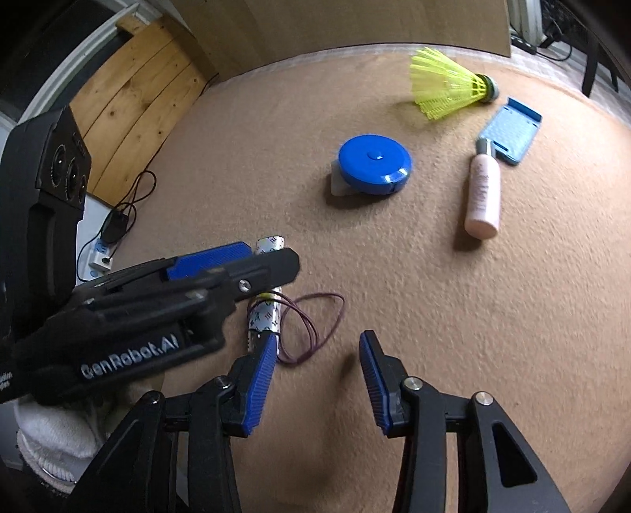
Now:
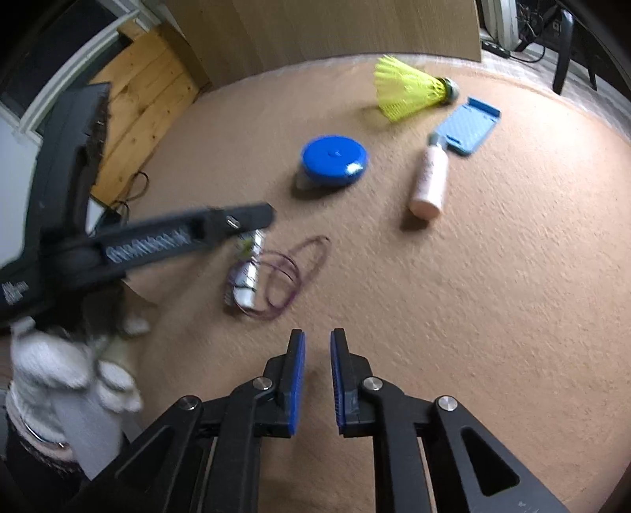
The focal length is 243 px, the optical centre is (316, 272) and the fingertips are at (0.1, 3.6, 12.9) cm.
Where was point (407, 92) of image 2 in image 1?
[450, 89]
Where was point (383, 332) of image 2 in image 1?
[435, 365]
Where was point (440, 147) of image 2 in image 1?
[490, 155]
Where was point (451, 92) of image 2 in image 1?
[492, 91]
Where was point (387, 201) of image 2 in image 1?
[437, 215]
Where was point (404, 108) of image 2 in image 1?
[446, 106]
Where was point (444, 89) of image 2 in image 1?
[486, 88]
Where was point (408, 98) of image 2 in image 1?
[451, 96]
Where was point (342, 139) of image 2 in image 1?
[382, 140]
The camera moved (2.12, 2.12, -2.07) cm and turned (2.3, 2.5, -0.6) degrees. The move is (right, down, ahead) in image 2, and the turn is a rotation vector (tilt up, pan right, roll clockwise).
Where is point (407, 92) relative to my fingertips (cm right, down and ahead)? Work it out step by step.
Same point in image 1: (450, 89)
Lens distortion: too large to triangulate
Depth ≈ 14.8 cm
Right of the camera ≈ 7.5 cm
Down from the camera ≈ -14.8 cm
Offset = (right, down, depth) - fingertips = (7.5, -14.8, 14.8) - (0.1, 3.6, 12.9) = (7.4, -18.4, 1.9) cm
Would the fingertips close on that exact spot? no
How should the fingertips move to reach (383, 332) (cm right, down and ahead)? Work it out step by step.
Same point in image 1: (435, 365)
Lens distortion: too large to triangulate
Depth ≈ 13.9 cm
Right of the camera ≈ 4.0 cm
Down from the camera ≈ 3.6 cm
Offset = (right, down, depth) - fingertips = (4.0, 3.6, 13.9) - (0.1, 3.6, 12.9) = (3.9, 0.0, 1.0) cm
Would the fingertips close on that exact spot? maybe
